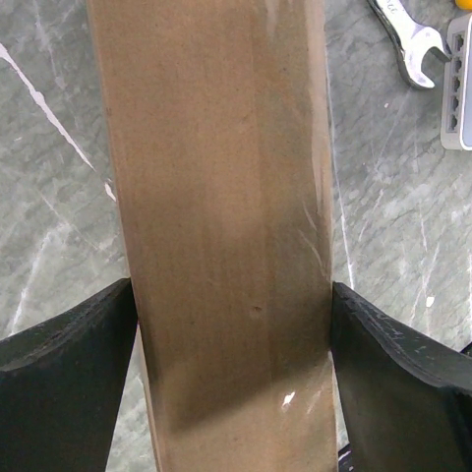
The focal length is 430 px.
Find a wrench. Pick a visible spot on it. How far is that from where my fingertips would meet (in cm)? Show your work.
Where the fingertips would meet: pixel (233, 288), depth ≈ 14.9 cm
Wrench: pixel (408, 33), depth ≈ 31.8 cm
Forward = object depth − fingertip depth = 31.8 − 14.9 = 16.9 cm
Right of the fingertips ≈ 12.5 cm
Down from the fingertips ≈ -17.2 cm
Distance = √(forward² + right² + down²) = √(16.9² + 12.5² + (-17.2)²) = 27.2 cm
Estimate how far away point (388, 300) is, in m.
0.375
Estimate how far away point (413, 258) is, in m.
0.373
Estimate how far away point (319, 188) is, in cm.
12.2
